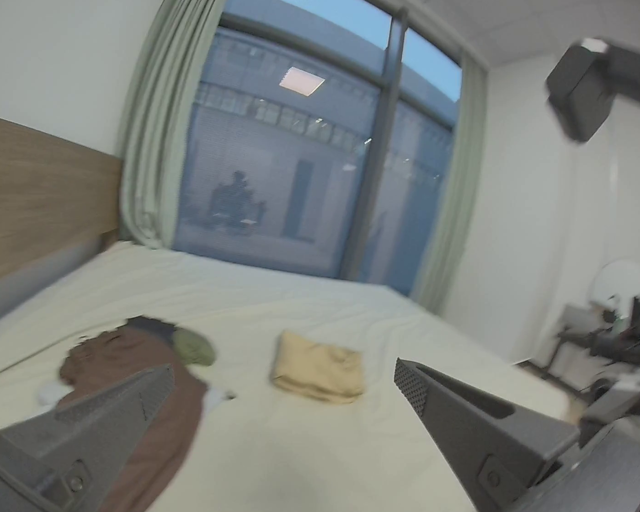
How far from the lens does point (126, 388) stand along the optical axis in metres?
0.054

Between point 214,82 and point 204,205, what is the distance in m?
0.814

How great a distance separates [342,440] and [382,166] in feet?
5.649

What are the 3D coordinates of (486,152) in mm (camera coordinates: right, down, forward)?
(1674, -989, 2011)

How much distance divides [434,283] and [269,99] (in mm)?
1982

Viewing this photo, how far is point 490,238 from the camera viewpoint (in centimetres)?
198.1

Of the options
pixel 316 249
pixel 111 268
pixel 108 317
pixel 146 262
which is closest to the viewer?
pixel 108 317

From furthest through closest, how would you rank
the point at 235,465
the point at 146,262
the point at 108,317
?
the point at 146,262 → the point at 108,317 → the point at 235,465

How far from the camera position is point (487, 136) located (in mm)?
1982

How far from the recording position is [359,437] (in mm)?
442

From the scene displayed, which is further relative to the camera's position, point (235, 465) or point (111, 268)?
point (111, 268)

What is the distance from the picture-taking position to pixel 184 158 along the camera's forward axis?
1171 mm

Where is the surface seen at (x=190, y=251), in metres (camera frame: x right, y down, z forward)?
(-0.833, -0.029, 1.393)

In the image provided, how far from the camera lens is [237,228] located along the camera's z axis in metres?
1.504

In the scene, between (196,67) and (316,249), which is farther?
(316,249)

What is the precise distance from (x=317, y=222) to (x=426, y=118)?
1.431 metres

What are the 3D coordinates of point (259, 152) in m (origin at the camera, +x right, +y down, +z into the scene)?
(-0.380, -0.680, 1.441)

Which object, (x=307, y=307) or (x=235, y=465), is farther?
(x=307, y=307)

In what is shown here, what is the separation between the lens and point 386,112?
1.674m

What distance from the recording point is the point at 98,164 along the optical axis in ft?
2.297

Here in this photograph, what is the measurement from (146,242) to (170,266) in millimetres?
283

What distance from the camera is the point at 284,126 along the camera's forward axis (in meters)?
1.470

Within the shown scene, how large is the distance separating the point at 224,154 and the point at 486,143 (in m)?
2.405
